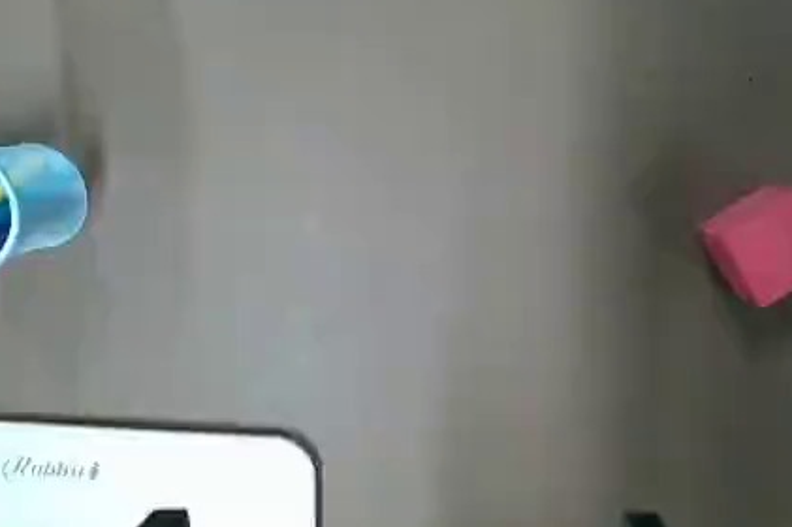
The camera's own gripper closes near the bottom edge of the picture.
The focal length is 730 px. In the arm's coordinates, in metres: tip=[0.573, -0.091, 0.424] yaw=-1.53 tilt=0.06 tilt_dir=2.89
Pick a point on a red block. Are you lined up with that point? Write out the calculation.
Red block: at (770, 247)
Going straight down, the gripper lands at: (457, 251)
Gap right in the picture: about 0.217 m
Gap up in the picture: about 0.011 m
Picture right, in the arm's axes = (cos(yaw), sin(yaw)) = (cos(-1.53), sin(-1.53)) = (0.041, -0.999)
Picture up, in the arm's axes = (-sin(yaw), cos(yaw)) = (0.999, 0.041)
Move = gap right * picture right + gap up * picture up = 0.217 * (0.041, -0.999) + 0.011 * (0.999, 0.041) = (0.020, -0.216) m
Goal = tip + move = (0.573, -0.091) + (0.020, -0.216) = (0.593, -0.307) m
Distance to move = sqrt(0.020^2 + (-0.216)^2) = 0.217 m
Lined up (within 0.02 m)? 0.217 >= 0.02, so no
